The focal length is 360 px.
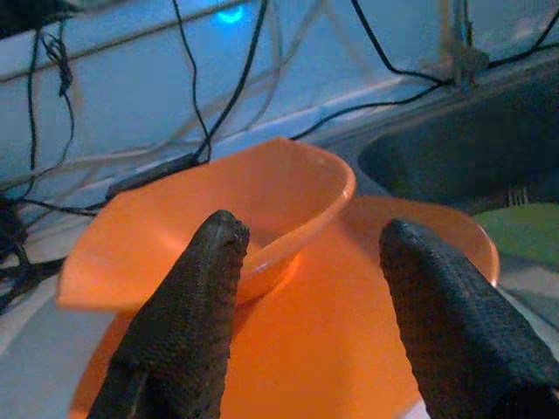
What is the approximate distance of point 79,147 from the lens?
1.624 ft

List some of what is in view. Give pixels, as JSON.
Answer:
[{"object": "orange bowl", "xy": [210, 190]}, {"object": "orange plate", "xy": [350, 333]}]

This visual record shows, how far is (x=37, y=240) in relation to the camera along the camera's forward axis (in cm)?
48.9

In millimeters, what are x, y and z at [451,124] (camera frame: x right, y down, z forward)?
(233, -124, 488)

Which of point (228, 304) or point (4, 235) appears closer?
point (228, 304)

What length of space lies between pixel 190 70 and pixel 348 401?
457 millimetres

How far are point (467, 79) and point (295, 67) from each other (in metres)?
0.248

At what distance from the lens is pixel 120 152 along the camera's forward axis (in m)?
0.507

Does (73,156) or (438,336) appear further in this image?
(73,156)

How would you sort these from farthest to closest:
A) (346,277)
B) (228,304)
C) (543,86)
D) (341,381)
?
(543,86) → (346,277) → (341,381) → (228,304)

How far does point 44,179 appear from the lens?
502 mm

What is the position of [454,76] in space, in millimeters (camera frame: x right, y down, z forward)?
(255, -205, 522)

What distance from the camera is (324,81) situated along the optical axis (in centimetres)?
52.8

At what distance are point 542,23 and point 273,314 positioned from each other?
0.653 meters

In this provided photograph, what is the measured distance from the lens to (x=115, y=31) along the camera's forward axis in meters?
0.435

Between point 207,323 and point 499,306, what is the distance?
0.053 m

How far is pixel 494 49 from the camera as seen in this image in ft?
1.837

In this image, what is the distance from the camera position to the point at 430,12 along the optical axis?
50.7 centimetres
